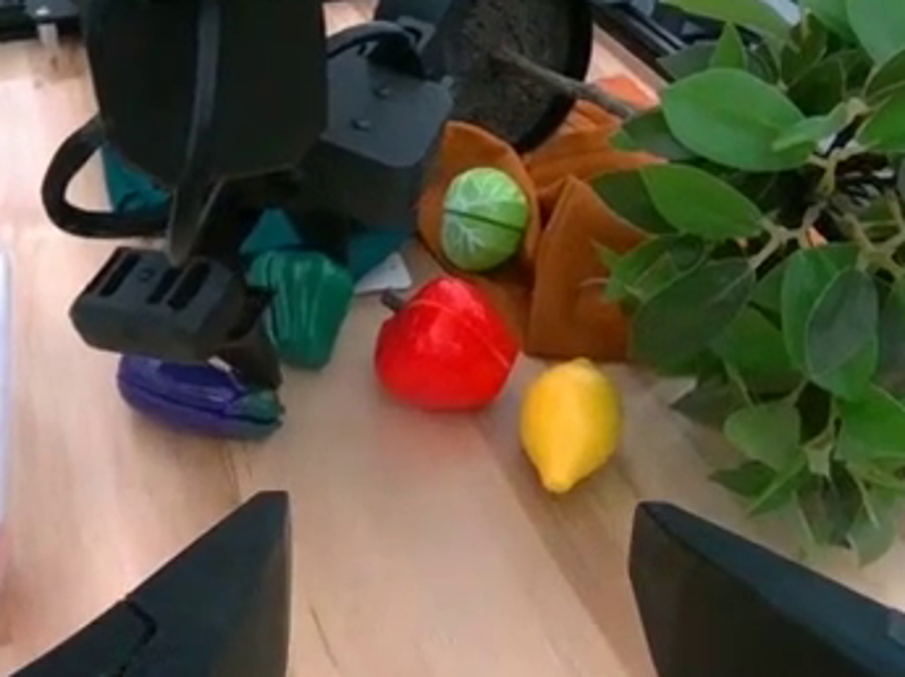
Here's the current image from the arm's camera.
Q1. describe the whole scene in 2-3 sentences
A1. Toy produce in red, yellow, green and purple sits on a light wood surface, with brown and teal cloth-like material behind it. A leafy green plant fills the right side and black mechanical parts hang in at the upper left. Two dark gripper fingers poke in from the bottom corners.

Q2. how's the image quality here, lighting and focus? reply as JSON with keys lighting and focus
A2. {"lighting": "bright and fairly even", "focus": "slightly soft"}

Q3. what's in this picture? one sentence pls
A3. A wrist-camera view of a wooden surface with toy fruit and vegetables, a leafy plant, a black pot and black robot hardware.

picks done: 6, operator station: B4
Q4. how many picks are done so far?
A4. 6 picks

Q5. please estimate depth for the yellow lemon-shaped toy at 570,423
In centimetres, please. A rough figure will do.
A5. 35 centimeters.

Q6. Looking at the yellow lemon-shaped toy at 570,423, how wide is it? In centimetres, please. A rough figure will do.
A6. 5 centimeters.

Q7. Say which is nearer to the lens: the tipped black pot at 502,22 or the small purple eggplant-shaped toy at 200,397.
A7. The small purple eggplant-shaped toy.

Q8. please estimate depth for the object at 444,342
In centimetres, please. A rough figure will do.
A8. 37 centimeters.

